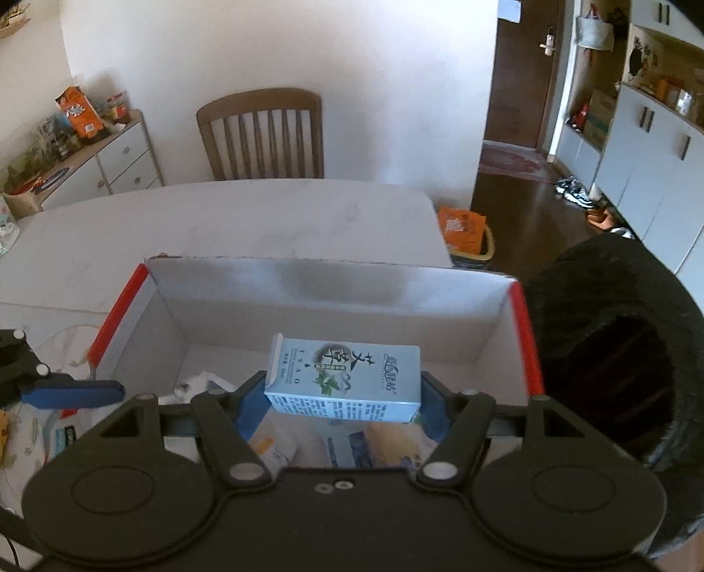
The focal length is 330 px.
Quick one: depth of the table near column 220, row 225 (cm)?
43.2cm
Quick one: depth of the blue carton near column 346, row 381 (cm)?
12.7cm
Quick one: depth of the point at column 74, row 339 (cm)?
30.7cm
Quick one: depth of the point at column 140, row 272 (cm)?
22.0cm
Quick one: depth of the point at column 111, row 267 (cm)?
39.1cm
Quick one: depth of the point at column 509, row 117 (cm)?
222.1cm
Give me the range from the camera to the point at column 139, row 95. Use cm.
89.3cm
Between the point at column 181, row 410 and the point at column 539, row 200, how much farther out is the latter (cm)?
178.6cm
